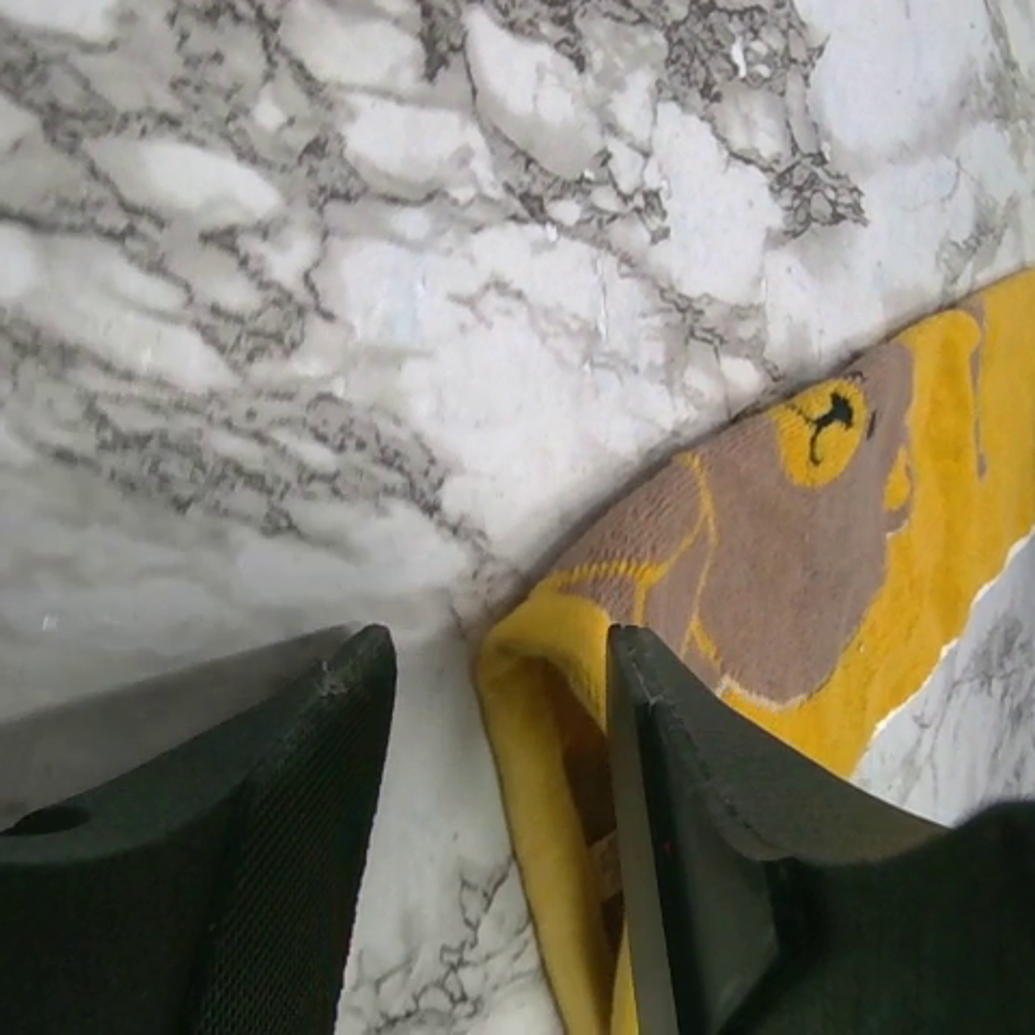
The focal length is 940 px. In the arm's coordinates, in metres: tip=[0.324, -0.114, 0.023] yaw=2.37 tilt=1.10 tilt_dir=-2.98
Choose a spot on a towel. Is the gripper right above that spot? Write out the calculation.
Towel: at (807, 544)
Where the gripper would land: (420, 632)
Error right in the picture ≈ 0.133 m
Error up in the picture ≈ 0.007 m
Picture right, in the arm's axes = (cos(yaw), sin(yaw)) = (cos(2.37), sin(2.37)) = (-0.717, 0.697)
Picture up, in the arm's axes = (-sin(yaw), cos(yaw)) = (-0.697, -0.717)
Move = error right × picture right + error up × picture up = 0.133 × (-0.717, 0.697) + 0.007 × (-0.697, -0.717) = (-0.100, 0.088) m
Target = tip + move = (0.324, -0.114) + (-0.100, 0.088) = (0.224, -0.026) m
Length of the move = √((-0.100)² + 0.088²) = 0.133 m
Lined up (within 0.02 m)? 0.133 ≥ 0.02, so no
